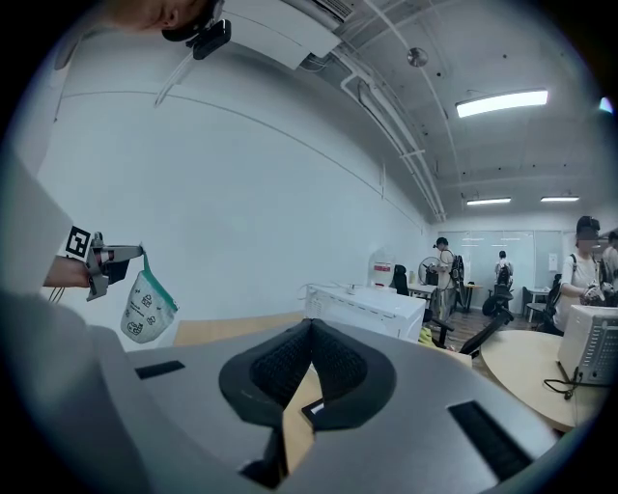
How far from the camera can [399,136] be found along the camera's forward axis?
4.872ft

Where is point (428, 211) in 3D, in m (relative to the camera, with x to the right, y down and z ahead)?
(3.831, -1.199, 3.982)

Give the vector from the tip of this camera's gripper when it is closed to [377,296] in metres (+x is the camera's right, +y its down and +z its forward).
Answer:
(0.279, 0.150, 0.455)

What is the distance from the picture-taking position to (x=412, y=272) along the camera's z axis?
2.984 meters

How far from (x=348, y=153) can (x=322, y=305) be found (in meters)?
1.704

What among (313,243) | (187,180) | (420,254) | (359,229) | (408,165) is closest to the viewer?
(187,180)

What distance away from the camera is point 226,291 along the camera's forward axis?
2.688ft

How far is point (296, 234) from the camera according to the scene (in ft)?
3.715

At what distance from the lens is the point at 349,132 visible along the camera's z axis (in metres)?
1.563

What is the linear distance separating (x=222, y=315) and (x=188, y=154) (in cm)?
102.8

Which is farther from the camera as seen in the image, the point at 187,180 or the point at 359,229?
the point at 359,229

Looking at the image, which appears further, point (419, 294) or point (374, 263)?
point (419, 294)

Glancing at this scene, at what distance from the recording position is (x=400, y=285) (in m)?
2.230

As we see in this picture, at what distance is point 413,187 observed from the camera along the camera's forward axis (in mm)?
3148

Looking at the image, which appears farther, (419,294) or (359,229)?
(419,294)

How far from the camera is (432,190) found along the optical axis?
8.324 feet

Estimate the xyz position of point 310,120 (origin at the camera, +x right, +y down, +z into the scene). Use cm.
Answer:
(-1.4, -129.5, 119.4)

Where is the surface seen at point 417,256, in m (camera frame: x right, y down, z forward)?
(2.723, 0.207, 3.275)

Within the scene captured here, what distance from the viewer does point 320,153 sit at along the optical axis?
49.82 inches

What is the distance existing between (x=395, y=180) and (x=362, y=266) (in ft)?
6.178

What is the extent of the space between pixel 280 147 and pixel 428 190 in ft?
10.088

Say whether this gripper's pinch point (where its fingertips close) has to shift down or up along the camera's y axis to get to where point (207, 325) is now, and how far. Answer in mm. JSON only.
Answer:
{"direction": "down", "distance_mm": 338}

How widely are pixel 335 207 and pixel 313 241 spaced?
43.8 cm

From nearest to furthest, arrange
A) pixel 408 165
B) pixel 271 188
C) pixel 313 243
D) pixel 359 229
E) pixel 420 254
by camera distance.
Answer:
pixel 271 188 → pixel 313 243 → pixel 359 229 → pixel 408 165 → pixel 420 254

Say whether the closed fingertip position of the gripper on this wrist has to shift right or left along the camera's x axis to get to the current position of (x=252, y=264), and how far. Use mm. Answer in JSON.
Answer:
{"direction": "left", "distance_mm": 387}

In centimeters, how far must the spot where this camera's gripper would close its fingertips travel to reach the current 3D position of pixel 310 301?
57.9

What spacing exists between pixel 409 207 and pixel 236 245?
3.461m
